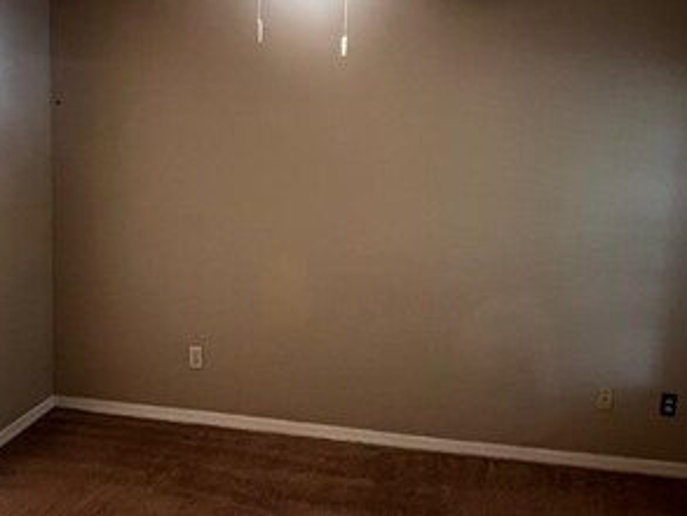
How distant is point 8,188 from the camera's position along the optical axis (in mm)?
3260

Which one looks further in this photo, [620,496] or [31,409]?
[31,409]

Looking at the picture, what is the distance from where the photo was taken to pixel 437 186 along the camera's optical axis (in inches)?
126

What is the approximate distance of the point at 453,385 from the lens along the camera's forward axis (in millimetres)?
3418

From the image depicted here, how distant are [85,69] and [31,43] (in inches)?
10.6

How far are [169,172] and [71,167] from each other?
21.6 inches

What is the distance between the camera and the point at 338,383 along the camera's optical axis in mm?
3545

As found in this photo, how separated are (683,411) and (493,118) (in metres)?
1.75

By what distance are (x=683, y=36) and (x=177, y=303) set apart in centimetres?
288

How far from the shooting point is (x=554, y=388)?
3316 millimetres

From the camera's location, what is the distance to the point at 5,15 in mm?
3086

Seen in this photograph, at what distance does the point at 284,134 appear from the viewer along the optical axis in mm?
3296

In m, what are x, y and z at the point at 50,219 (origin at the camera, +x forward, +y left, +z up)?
(3.62, 1.57, 0.23)

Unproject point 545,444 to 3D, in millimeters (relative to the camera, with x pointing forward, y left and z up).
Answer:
(3397, -1056, -948)

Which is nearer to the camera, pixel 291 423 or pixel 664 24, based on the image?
pixel 664 24

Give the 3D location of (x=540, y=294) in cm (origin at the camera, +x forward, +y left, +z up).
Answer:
(323, -100, -17)

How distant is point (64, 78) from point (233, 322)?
1.56 m

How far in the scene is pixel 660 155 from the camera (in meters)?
2.96

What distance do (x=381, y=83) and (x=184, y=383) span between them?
1957 millimetres

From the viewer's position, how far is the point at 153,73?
132 inches
